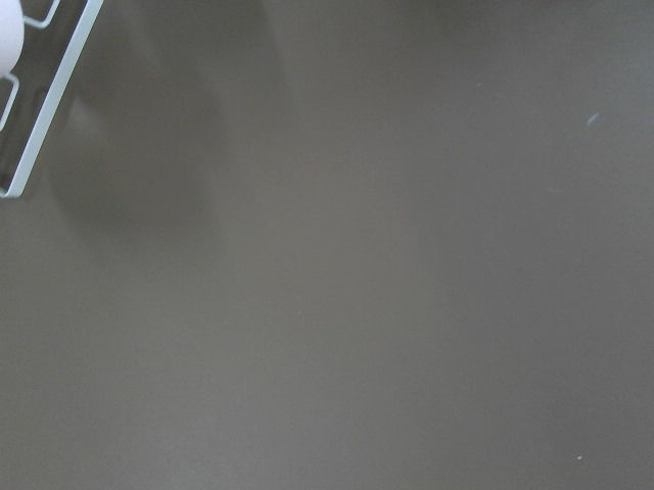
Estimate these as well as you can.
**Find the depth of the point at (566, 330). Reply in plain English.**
The distance from the camera to the point at (566, 330) is 13.0 inches.

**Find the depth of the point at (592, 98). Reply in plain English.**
The distance from the camera to the point at (592, 98) is 12.3 inches.

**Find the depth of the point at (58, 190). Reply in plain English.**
The distance from the camera to the point at (58, 190) is 13.7 inches.

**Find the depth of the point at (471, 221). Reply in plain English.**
The distance from the camera to the point at (471, 221) is 12.9 inches.

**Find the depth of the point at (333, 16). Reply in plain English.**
The distance from the camera to the point at (333, 16) is 12.6 inches.

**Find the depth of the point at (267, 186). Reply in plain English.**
The distance from the camera to the point at (267, 186) is 13.2 inches.

